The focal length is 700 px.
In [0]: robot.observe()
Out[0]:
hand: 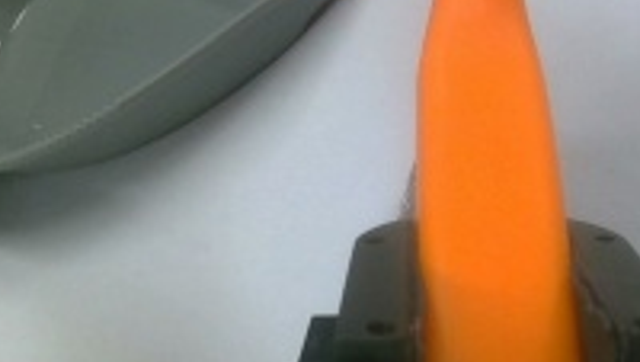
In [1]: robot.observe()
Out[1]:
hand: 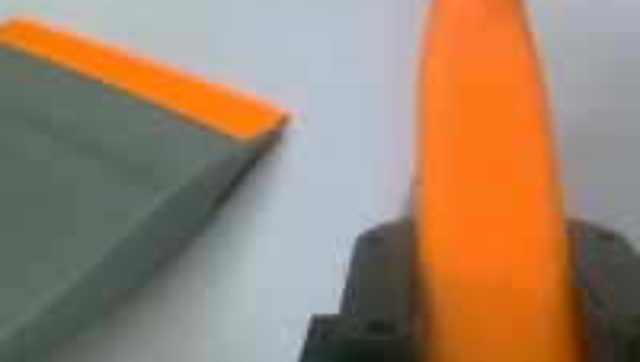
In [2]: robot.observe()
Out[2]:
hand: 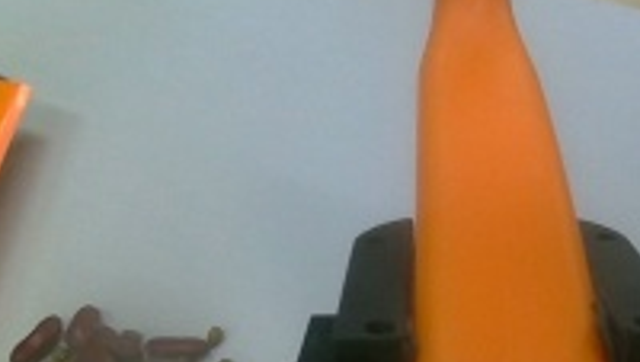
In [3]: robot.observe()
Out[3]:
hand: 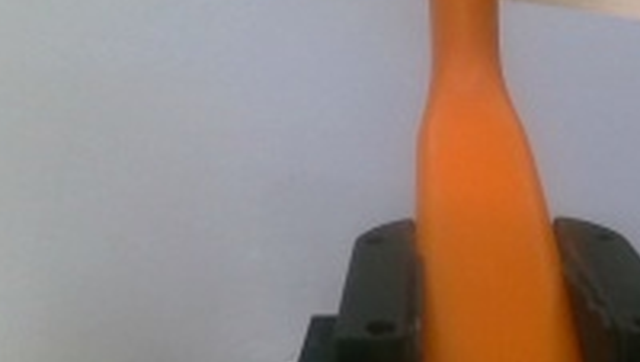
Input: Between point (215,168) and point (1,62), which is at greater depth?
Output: Point (1,62).
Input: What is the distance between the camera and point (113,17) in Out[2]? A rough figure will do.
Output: About 38 cm.
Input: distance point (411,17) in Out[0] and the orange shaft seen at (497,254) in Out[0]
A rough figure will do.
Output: About 15 cm.
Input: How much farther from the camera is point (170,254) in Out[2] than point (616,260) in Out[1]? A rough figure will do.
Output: 14 cm.
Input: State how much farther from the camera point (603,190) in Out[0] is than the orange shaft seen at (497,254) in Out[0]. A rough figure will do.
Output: About 7 cm.
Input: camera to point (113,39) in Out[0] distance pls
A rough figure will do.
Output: About 29 cm.
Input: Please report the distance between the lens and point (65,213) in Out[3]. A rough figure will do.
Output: About 23 cm.
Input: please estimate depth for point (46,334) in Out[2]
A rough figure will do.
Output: About 21 cm.
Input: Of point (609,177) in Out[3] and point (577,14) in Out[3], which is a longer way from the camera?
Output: Point (577,14) in Out[3].
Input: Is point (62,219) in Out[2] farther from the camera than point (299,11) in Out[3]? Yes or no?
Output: No.
